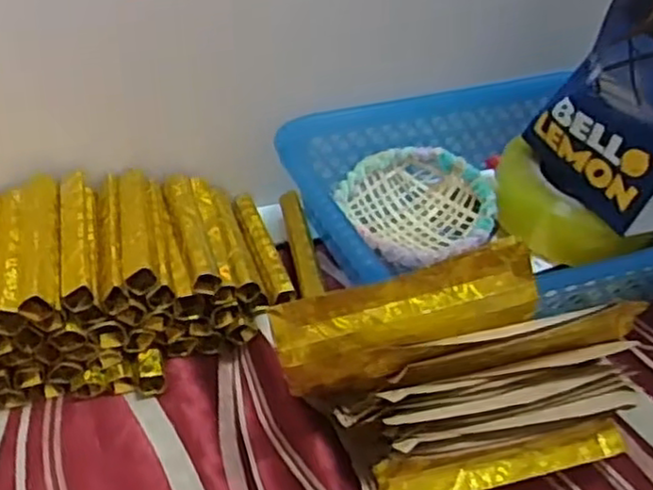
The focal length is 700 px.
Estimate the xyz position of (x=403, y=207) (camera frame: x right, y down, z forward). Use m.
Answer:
(0.064, -0.032, 0.609)

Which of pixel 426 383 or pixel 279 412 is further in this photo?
pixel 279 412

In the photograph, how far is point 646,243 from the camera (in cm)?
59.8

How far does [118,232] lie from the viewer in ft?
1.575

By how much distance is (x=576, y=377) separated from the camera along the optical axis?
0.422 meters

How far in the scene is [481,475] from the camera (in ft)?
1.350

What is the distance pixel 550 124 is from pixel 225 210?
26.2cm

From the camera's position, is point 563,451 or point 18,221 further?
point 18,221

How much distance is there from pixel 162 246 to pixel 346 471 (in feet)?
0.646

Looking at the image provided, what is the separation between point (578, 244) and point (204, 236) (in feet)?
0.942

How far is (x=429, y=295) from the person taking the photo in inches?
16.09

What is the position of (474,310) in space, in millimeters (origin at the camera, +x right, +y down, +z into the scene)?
(83, 37, 415)

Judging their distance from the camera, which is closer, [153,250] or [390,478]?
[390,478]

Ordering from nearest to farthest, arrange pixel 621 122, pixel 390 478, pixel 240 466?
pixel 390 478
pixel 240 466
pixel 621 122

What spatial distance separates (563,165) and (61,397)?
410 mm

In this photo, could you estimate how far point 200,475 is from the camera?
0.440 metres

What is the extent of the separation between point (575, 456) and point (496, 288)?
0.104m

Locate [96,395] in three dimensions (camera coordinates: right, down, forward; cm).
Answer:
(-15.8, 10.3, 47.0)

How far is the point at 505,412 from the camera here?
41.1 cm

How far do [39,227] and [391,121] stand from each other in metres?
0.303

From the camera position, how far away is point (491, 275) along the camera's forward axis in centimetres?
42.1

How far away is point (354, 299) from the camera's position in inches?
15.97

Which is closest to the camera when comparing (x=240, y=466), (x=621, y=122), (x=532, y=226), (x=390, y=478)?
(x=390, y=478)
